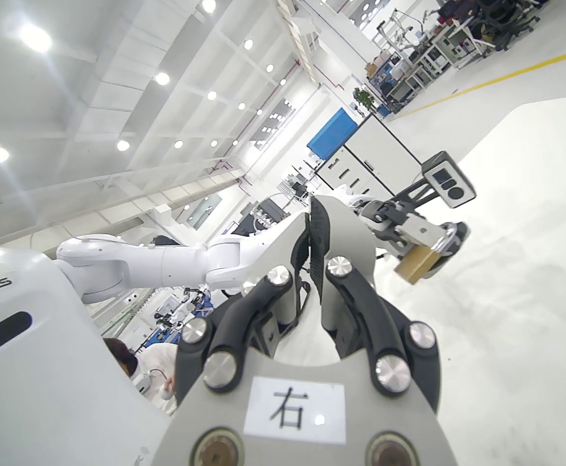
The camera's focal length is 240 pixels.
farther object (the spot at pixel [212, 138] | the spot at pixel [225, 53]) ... the spot at pixel [212, 138]
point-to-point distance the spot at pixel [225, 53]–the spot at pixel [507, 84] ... 4.5 metres
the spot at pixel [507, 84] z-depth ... 2.2 metres
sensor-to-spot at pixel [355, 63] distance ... 4.8 metres
